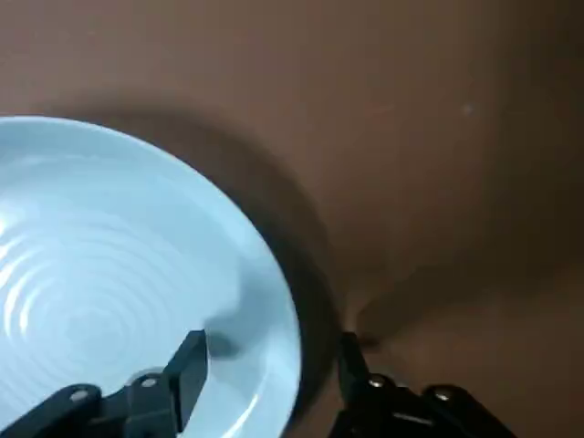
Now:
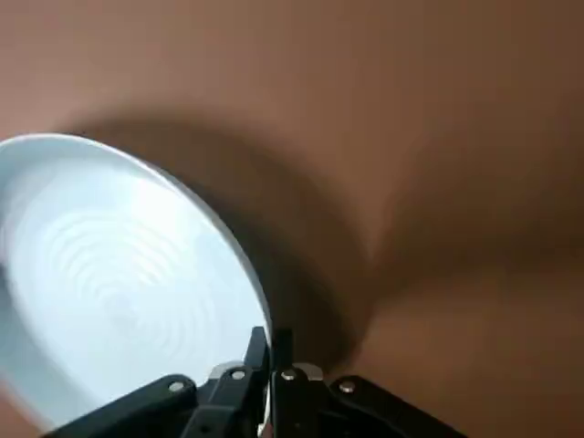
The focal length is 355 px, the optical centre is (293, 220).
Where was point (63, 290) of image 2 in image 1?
out of view
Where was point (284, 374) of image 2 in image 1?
on the gripper
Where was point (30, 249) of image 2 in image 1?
out of view
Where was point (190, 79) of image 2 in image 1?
out of view
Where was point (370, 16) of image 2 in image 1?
out of view
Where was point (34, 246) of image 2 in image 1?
out of view
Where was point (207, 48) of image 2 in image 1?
out of view
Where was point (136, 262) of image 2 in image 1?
out of view
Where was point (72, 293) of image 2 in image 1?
out of view
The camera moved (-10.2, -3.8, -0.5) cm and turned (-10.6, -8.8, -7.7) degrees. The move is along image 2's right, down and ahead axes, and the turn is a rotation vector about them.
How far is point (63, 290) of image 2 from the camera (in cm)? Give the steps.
Match in image 1: out of view, so can't triangulate
Estimated depth ~ 19.0 cm
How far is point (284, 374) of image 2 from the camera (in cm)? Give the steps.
Match in image 1: it moves with the camera, so can't triangulate
Estimated depth ~ 10.9 cm
